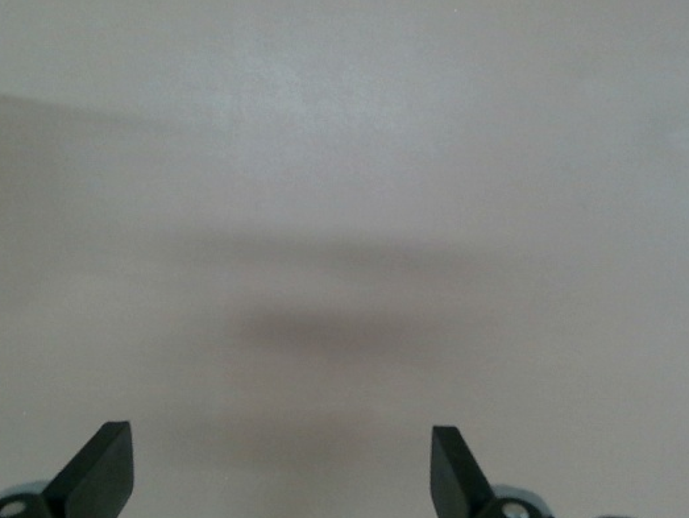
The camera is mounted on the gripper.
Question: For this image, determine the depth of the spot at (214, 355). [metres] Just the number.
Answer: 0.564

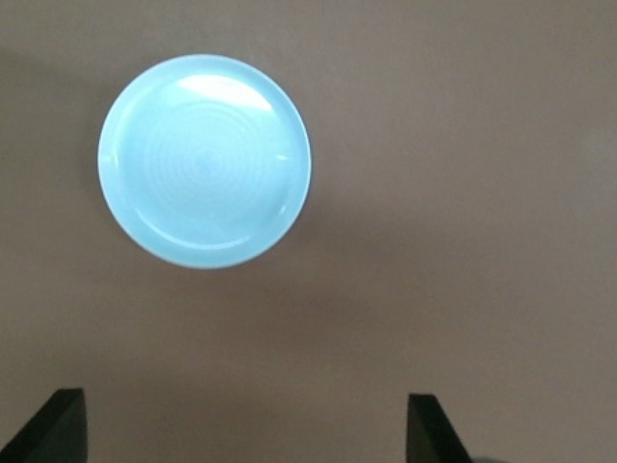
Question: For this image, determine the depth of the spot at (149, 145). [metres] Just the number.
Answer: 0.479

